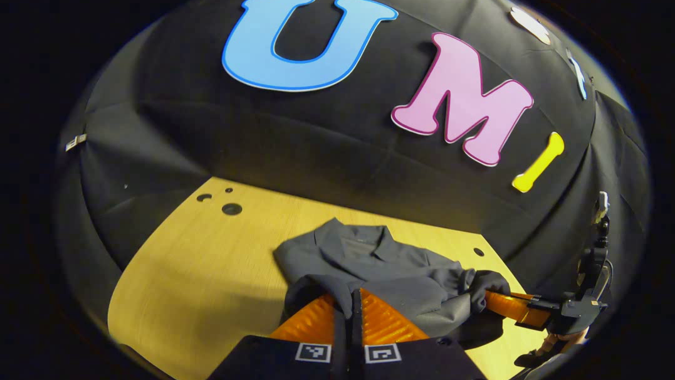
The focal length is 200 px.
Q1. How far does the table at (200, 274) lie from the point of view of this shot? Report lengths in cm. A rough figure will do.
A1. 26 cm.

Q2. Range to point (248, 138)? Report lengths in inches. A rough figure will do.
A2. About 17 in.

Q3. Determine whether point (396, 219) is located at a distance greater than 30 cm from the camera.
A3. Yes

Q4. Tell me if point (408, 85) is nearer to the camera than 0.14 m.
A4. No

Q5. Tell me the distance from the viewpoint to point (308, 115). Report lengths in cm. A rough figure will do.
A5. Close to 40 cm.

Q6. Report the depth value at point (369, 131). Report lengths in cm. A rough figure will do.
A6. 42 cm or so.

